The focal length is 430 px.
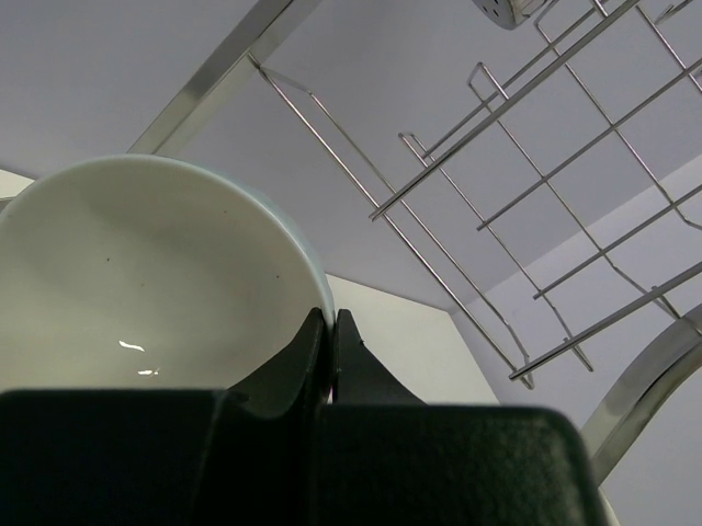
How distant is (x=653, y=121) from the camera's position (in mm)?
563

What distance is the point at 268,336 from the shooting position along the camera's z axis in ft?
0.55

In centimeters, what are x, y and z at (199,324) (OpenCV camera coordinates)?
(-6.0, 2.3, 17.0)

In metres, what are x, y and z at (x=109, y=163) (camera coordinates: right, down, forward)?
(-0.073, -0.031, 0.130)

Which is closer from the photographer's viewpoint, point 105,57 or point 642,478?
point 105,57

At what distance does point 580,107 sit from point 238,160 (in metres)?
0.38

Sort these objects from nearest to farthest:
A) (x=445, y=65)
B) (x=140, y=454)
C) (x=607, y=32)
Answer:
(x=140, y=454) → (x=445, y=65) → (x=607, y=32)

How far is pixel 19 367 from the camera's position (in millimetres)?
142

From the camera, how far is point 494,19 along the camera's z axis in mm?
205

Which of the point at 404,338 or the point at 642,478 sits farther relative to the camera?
the point at 642,478

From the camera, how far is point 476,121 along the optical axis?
1.399 feet

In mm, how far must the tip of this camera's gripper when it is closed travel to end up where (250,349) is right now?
42

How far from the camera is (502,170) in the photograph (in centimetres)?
51.9

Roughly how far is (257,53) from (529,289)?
2.488ft

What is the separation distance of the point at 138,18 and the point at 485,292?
2.455 ft

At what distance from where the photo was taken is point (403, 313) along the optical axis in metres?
0.65

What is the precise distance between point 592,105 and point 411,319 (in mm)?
371

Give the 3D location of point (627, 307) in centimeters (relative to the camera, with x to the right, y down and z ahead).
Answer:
(11.3, 1.7, 17.3)

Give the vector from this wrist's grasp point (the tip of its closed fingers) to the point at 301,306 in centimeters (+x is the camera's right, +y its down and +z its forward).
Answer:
(-1.2, -0.3, 0.6)

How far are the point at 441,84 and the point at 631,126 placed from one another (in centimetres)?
34.5

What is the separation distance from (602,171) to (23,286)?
70.1 cm

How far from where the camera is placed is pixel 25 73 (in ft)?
0.79

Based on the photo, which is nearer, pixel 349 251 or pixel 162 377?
pixel 162 377

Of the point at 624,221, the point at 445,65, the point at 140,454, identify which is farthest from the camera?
the point at 624,221

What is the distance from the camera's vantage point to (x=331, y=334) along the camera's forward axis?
12.7 centimetres

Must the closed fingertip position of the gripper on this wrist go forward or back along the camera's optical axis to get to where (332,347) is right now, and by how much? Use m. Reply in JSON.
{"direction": "back", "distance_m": 0.043}

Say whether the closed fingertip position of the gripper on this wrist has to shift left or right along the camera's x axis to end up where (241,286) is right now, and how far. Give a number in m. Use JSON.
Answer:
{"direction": "left", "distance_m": 0.036}
